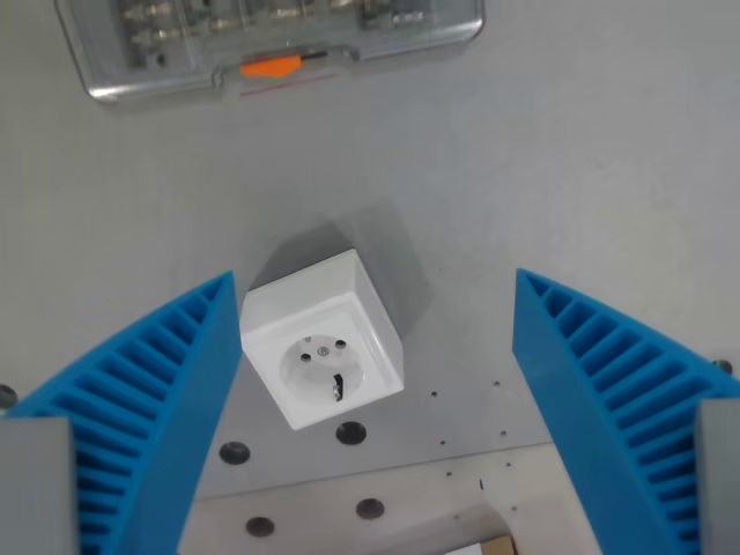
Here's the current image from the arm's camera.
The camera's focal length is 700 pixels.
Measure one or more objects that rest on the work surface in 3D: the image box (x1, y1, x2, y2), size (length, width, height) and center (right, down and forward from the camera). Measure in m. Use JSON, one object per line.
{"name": "white power socket", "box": [240, 250, 404, 429], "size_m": [0.062, 0.061, 0.050], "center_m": [-0.022, 0.028, 0.347]}

